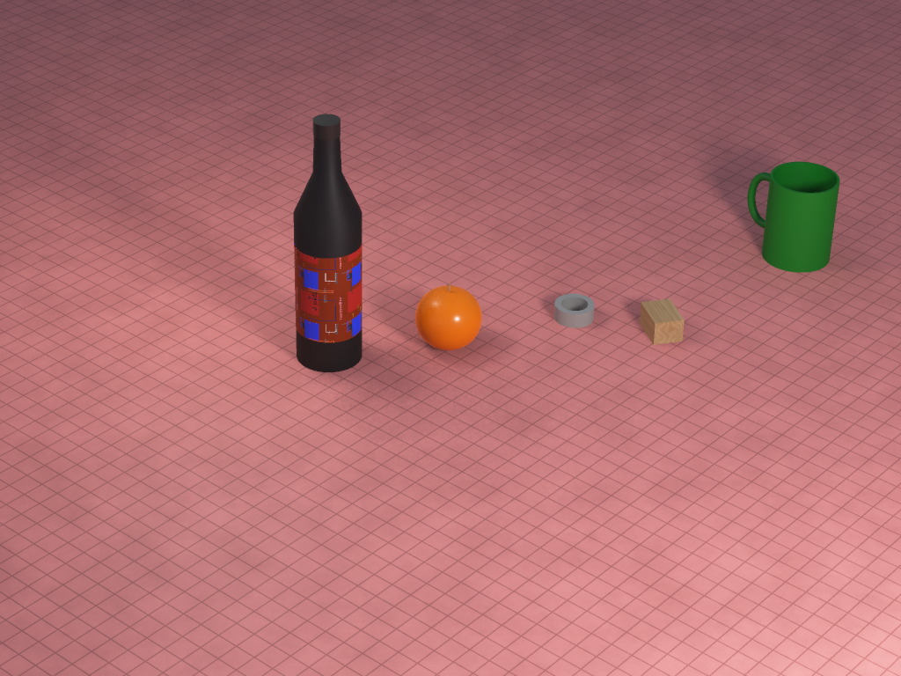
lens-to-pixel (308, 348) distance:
2.44 m
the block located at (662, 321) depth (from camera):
2.50 m
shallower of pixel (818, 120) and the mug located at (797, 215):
The mug located at (797, 215)
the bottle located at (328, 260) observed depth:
2.37 m
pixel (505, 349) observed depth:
2.50 m
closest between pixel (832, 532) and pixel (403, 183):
Pixel (832, 532)
